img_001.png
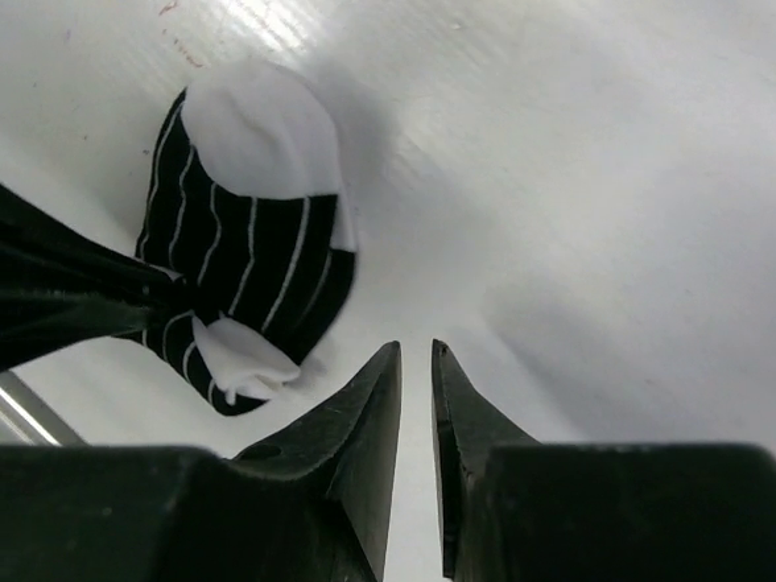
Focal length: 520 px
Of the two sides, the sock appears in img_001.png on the left.
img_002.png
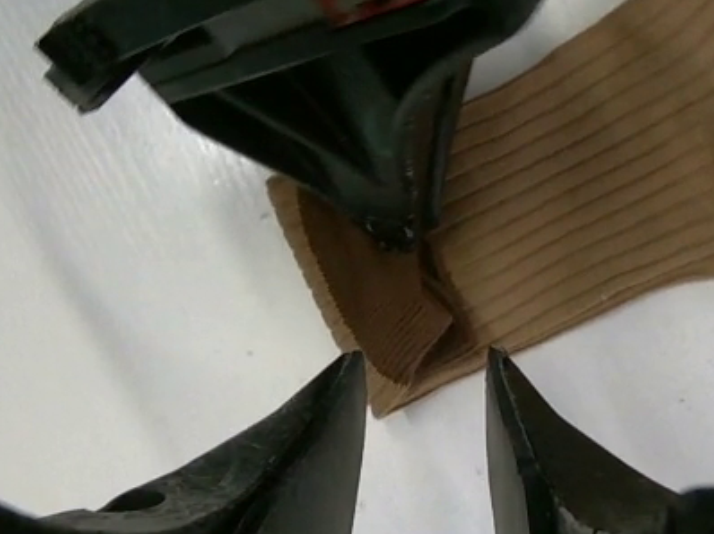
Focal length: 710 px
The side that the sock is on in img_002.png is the right.
